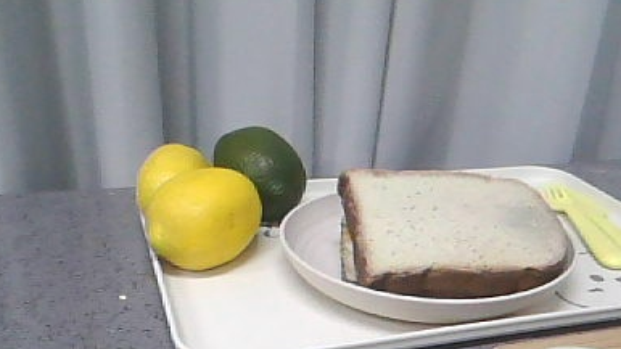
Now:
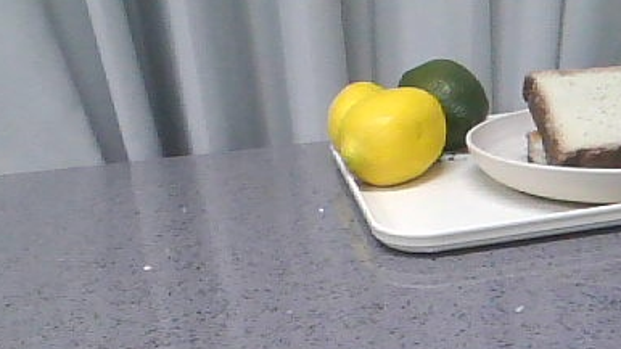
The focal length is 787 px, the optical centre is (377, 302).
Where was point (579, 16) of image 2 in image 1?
[400, 85]
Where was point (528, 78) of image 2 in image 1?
[344, 174]
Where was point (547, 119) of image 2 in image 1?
[358, 231]
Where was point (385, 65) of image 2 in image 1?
[204, 105]
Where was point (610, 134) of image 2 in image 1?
[416, 254]
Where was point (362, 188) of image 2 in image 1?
[170, 276]
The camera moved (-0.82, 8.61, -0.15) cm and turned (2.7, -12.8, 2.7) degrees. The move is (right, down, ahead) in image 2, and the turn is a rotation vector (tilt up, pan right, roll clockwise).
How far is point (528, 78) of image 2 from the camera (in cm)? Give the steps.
Match in image 1: (344, 174)
Lens distortion: small
With the camera's turn undone = (344, 174) rotated by (-2.7, 12.8, -2.7) degrees = (516, 208)
Disparity in y = 208 - 78 = 130 px
Pixels from centre = 208 - 302 = -94 px
Depth = (focal length × move down - pixels from centre × move ahead) / disparity = (787 × 8.61 - (-94) × (-0.15)) / 130 = (6776.07 - 14.1) / 130 = 6761.97 / 130 = 52.0 cm
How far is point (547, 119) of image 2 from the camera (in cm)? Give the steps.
Match in image 1: (358, 231)
Lens distortion: small
With the camera's turn undone = (358, 231) rotated by (-2.7, 12.8, -2.7) degrees = (533, 264)
Disparity in y = 264 - 119 = 145 px
Pixels from centre = 264 - 302 = -38 px
Depth = (focal length × move down - pixels from centre × move ahead) / disparity = (787 × 8.61 - (-38) × (-0.15)) / 145 = (6776.07 - 5.7) / 145 = 6770.37 / 145 = 46.7 cm
